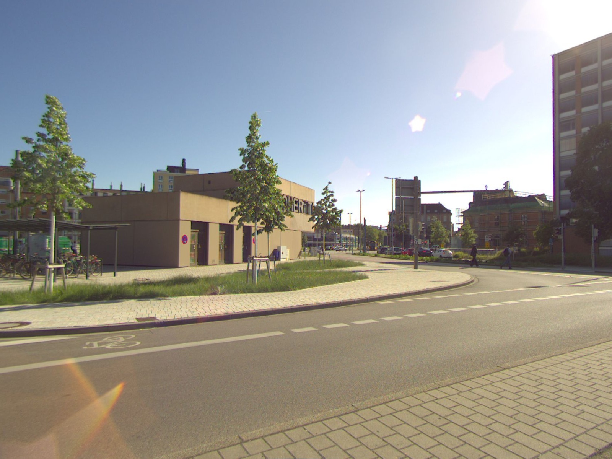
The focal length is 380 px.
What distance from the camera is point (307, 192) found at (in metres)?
41.8

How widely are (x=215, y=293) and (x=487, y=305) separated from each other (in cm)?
715

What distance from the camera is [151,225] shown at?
23.9 m

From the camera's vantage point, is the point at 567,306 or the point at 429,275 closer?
the point at 567,306

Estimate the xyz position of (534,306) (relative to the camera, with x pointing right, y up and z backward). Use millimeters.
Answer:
(5121, -1662, -8545)

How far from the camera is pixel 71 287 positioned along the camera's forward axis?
11.1 m

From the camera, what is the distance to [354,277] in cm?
1636

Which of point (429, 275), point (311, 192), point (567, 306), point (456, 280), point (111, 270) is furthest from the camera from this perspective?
point (311, 192)

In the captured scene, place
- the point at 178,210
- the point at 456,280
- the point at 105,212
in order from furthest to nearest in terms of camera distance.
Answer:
1. the point at 105,212
2. the point at 178,210
3. the point at 456,280

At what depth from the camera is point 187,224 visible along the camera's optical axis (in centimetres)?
2382

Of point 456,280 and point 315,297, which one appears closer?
point 315,297

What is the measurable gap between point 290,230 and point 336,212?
11.7 m

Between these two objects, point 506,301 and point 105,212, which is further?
point 105,212

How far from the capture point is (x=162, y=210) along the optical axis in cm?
2348

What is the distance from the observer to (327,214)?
2656cm

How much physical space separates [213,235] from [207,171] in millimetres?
9282

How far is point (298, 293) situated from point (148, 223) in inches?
664

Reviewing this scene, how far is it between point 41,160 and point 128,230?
582 inches

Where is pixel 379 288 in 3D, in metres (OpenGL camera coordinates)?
(2.24, -1.74, -11.58)

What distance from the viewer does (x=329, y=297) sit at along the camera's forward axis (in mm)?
9726

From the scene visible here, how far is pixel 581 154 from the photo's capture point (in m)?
46.3

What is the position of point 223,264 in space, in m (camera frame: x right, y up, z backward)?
(-5.32, -2.18, -24.03)

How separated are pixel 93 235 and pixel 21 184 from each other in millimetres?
15962
